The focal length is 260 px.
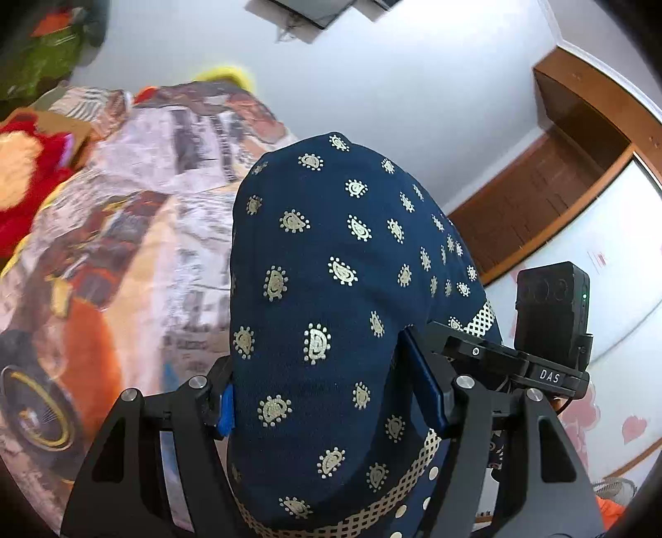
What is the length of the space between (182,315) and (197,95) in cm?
52.9

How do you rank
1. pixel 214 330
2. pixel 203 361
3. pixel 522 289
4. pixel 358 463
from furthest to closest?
pixel 214 330
pixel 203 361
pixel 522 289
pixel 358 463

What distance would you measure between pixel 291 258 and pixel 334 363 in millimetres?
41

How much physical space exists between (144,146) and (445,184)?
88.40 inches

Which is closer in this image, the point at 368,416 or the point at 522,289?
the point at 368,416

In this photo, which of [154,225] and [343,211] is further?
[154,225]

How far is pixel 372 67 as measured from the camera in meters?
1.106

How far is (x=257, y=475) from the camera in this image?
0.212 feet

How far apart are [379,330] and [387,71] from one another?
1.583 metres

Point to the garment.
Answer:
(331, 298)

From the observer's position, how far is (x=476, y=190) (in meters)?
2.055

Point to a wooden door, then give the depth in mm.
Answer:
[538, 195], 1570 mm

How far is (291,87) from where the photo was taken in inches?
44.74

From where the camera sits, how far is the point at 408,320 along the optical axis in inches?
4.40

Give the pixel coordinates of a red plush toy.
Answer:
(25,174)

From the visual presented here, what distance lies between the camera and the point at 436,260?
14.3 cm

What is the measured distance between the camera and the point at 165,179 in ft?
1.236

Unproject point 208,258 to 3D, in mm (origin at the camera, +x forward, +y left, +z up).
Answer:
(354, 187, 12)

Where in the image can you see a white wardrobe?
(621,257)

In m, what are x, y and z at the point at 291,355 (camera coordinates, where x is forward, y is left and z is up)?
(0.081, 0.013, -0.030)

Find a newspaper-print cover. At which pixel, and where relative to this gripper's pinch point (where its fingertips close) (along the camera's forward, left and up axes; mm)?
(137, 248), offset (140, 264, 59)

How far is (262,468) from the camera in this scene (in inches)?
2.57
